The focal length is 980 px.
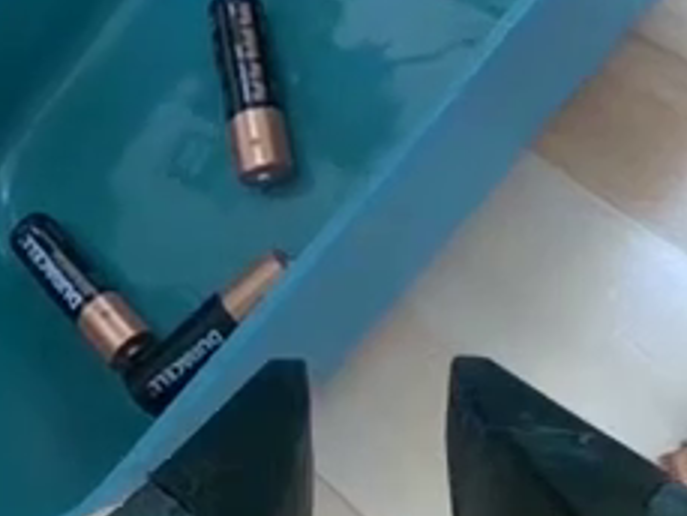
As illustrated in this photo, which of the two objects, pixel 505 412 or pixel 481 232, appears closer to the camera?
pixel 505 412

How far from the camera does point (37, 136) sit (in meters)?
0.266

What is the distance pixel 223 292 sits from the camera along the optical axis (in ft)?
0.747

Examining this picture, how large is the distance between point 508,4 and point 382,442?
0.345 ft

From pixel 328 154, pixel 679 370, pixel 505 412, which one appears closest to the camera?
pixel 505 412

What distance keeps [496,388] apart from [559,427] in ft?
0.038

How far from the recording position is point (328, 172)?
9.29 inches

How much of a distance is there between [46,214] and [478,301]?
12.0cm

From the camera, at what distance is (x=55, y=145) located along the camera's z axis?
0.264m

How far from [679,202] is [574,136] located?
0.088ft

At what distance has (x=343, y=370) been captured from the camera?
22.7 cm

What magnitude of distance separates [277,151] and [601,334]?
0.084 m

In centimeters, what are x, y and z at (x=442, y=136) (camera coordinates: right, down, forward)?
(1.5, -1.9, 15.7)

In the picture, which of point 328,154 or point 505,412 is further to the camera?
point 328,154

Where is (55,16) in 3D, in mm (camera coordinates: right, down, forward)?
(-78, -65, 254)

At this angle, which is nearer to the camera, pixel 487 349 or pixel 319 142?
pixel 487 349

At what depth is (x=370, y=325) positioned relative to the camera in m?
0.217

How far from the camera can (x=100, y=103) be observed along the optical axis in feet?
0.860

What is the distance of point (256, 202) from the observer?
9.47 inches

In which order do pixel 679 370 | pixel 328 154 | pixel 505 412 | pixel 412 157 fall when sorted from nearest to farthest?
1. pixel 505 412
2. pixel 412 157
3. pixel 679 370
4. pixel 328 154

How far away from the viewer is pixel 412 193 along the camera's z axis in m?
0.166

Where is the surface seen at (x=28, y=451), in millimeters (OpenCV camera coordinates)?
(-65, 40, 197)
